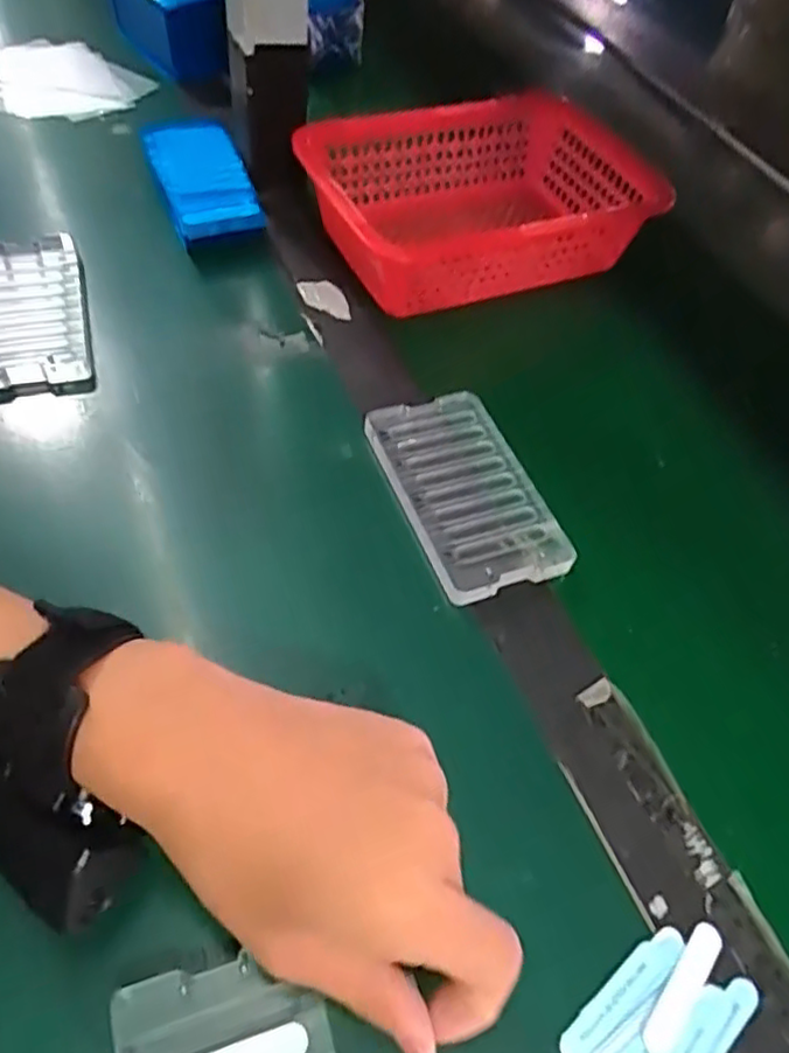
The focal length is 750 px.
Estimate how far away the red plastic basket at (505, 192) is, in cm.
50.9
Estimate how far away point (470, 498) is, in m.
0.387
